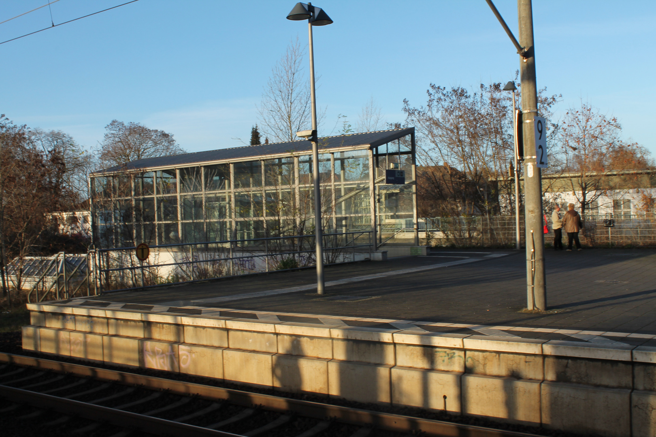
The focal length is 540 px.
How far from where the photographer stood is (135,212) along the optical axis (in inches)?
941

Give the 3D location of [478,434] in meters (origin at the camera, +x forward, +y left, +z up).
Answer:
(4.95, -1.38, -1.99)

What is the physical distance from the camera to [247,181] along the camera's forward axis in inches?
844

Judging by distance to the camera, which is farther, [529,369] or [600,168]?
[600,168]

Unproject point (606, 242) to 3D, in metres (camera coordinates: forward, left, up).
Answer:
(22.09, -11.46, -0.97)

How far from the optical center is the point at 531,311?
7625 mm

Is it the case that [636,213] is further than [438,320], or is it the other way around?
[636,213]

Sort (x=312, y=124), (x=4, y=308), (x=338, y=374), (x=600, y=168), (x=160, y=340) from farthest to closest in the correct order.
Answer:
1. (x=600, y=168)
2. (x=4, y=308)
3. (x=312, y=124)
4. (x=160, y=340)
5. (x=338, y=374)

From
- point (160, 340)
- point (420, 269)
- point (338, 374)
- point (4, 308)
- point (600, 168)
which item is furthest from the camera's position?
point (600, 168)

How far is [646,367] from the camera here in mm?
4809

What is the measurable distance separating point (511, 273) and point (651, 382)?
29.7 feet

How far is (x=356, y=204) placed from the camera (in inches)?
761

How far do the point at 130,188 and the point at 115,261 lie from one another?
6.24 meters

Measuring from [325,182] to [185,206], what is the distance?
7.01m

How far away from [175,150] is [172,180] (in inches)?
1340

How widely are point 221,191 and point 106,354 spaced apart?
44.8 ft

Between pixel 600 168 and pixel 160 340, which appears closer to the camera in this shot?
pixel 160 340

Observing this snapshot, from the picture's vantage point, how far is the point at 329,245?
17844 mm

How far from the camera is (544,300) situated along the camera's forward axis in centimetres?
762

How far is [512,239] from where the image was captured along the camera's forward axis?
2459cm

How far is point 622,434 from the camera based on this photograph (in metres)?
4.80

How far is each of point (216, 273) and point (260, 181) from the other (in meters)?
6.55

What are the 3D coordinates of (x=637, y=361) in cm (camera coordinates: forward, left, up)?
(483, -278, -129)
